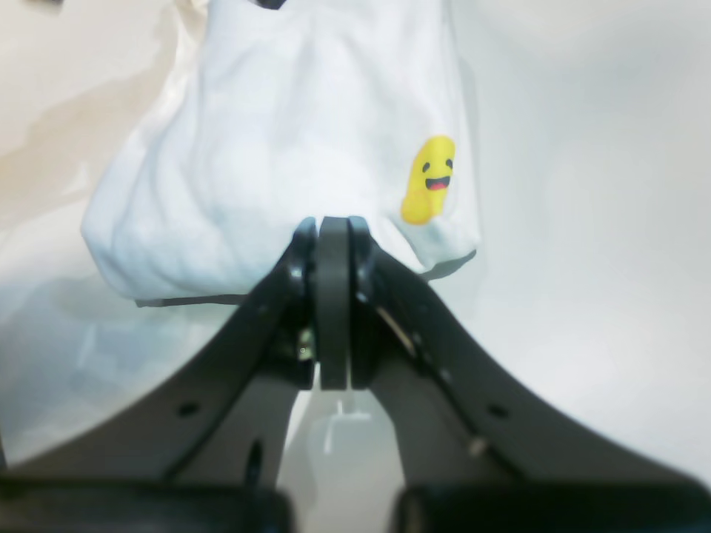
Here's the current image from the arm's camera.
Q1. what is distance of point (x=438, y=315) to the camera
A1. In camera coordinates, point (x=438, y=315) has a depth of 8.0 centimetres.

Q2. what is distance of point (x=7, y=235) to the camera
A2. In camera coordinates, point (x=7, y=235) has a depth of 28.6 centimetres.

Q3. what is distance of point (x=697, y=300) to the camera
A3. In camera coordinates, point (x=697, y=300) has a depth of 16.0 centimetres.

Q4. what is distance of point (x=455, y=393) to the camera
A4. In camera coordinates, point (x=455, y=393) has a depth of 6.1 centimetres.

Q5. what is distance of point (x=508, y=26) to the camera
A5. In camera coordinates, point (x=508, y=26) has a depth of 22.4 centimetres.

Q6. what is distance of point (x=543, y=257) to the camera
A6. In camera coordinates, point (x=543, y=257) has a depth of 18.2 centimetres.

